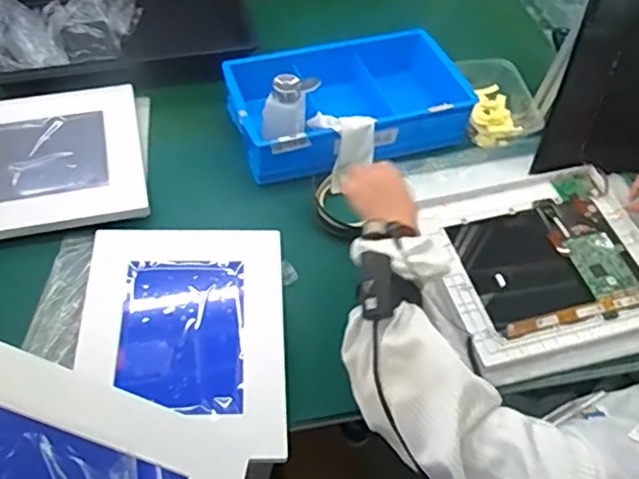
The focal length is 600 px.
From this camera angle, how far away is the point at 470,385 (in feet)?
1.883

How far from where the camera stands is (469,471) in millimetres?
563

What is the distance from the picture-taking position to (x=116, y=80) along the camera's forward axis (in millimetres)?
952

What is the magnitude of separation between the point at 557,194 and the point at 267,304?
46.7cm

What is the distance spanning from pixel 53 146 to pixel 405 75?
0.584 m

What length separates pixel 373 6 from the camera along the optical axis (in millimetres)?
1212

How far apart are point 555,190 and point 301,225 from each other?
15.22 inches

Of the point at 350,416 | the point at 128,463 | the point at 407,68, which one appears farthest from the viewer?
the point at 407,68

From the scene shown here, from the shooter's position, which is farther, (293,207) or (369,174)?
(293,207)

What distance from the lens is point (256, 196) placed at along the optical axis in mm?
866

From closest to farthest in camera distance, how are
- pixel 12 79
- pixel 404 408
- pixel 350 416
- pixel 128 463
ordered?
pixel 128 463, pixel 404 408, pixel 350 416, pixel 12 79

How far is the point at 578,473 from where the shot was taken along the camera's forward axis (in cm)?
52.3

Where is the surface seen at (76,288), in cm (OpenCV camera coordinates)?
(-32.2, 6.5, 76.8)

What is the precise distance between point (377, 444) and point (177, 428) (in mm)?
944

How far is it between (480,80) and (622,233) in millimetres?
385

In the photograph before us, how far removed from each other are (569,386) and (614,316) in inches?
4.25

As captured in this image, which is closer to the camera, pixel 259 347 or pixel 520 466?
pixel 520 466

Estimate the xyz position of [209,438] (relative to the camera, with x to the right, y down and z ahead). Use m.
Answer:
(-0.110, 0.195, 0.588)

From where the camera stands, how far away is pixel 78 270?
2.564 ft

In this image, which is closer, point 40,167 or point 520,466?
point 520,466

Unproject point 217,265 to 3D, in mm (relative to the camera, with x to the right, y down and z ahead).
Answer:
(-135, 34, 779)

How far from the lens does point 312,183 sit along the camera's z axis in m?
0.878

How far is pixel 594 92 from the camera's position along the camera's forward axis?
853 millimetres
